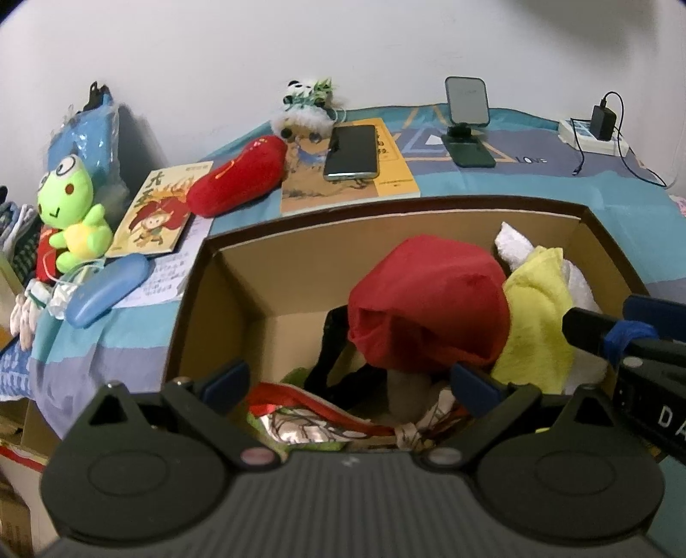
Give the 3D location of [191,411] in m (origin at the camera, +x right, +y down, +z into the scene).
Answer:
(-0.042, 0.033, 0.071)

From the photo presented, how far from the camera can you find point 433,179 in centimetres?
41.1

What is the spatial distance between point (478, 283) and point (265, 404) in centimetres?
14.7

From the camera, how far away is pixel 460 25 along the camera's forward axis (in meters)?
0.38

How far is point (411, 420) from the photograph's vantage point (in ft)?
0.64

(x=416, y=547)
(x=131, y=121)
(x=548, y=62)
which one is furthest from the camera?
(x=131, y=121)

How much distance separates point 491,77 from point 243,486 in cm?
63.6

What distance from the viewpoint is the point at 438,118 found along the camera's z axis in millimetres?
513

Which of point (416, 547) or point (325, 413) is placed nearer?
point (416, 547)

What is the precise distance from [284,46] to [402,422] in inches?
21.37

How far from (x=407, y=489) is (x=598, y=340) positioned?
0.349 feet

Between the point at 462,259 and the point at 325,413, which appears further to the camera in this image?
the point at 462,259

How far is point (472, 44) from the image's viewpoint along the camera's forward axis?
40.0 centimetres

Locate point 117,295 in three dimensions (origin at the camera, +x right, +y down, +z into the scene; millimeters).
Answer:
(-304, 14, 333)

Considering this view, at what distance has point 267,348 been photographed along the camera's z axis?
0.27m

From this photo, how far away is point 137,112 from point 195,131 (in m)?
0.14

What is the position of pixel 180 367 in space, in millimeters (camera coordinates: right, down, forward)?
(-100, 48, 164)

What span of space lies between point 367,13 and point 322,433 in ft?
1.81

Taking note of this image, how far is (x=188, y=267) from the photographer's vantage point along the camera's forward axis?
36.5cm

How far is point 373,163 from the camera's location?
0.42 meters

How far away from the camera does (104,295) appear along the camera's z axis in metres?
0.32

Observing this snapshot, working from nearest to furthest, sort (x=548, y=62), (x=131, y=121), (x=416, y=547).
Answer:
1. (x=416, y=547)
2. (x=548, y=62)
3. (x=131, y=121)

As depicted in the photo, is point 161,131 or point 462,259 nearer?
point 462,259
